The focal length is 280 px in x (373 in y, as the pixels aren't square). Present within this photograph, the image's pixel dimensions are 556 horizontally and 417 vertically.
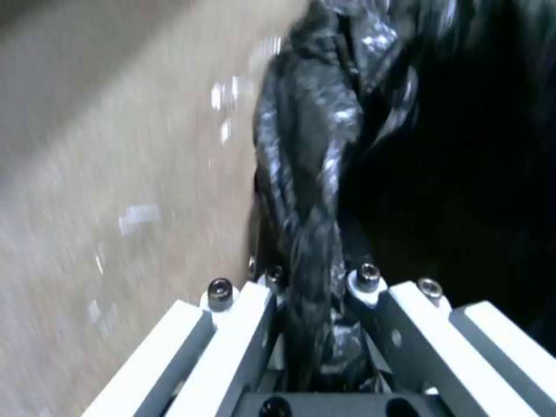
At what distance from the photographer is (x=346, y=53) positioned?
5.06 inches

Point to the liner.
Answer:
[307,173]

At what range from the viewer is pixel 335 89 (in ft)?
0.393

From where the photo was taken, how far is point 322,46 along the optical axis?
0.129 metres

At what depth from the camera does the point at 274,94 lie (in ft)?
0.425

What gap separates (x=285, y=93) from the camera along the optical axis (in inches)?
4.96
